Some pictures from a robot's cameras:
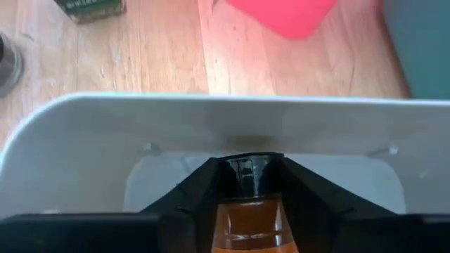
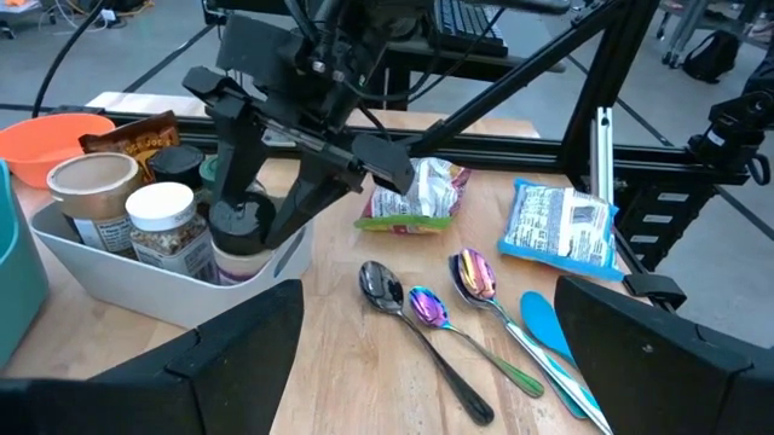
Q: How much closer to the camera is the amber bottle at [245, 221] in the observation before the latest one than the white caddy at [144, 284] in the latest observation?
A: 21cm
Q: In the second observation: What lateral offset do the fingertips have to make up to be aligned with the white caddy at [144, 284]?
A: 20cm left
